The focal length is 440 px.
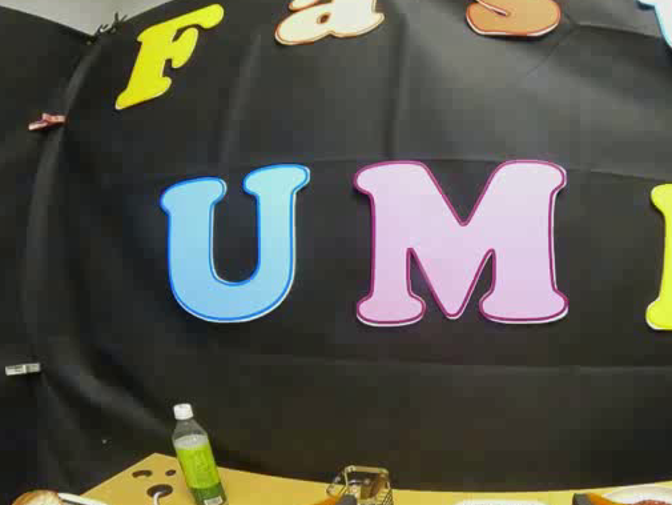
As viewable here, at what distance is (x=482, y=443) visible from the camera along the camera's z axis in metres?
0.67

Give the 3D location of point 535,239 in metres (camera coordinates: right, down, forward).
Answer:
(0.325, -0.033, 0.671)

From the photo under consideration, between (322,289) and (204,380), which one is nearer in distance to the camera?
(322,289)

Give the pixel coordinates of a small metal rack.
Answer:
(366, 497)

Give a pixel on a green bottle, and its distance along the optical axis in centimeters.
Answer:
[198, 459], 61.9 centimeters

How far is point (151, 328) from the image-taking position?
0.92m

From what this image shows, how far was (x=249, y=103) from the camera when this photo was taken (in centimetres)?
87.4

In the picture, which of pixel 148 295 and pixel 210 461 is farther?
pixel 148 295

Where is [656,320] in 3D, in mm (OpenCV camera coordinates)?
(551, 119, 601)

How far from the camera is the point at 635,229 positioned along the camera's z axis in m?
0.63

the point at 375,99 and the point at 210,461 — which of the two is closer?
the point at 210,461

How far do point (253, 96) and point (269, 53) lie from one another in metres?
0.13

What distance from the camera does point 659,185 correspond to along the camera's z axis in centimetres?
62.1

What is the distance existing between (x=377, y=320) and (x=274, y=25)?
79.7 centimetres

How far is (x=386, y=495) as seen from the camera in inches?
21.70

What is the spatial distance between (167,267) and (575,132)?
0.86 meters

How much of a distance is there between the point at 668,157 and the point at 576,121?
0.19m

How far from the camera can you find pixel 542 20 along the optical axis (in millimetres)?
716

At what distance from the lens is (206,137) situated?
901 mm
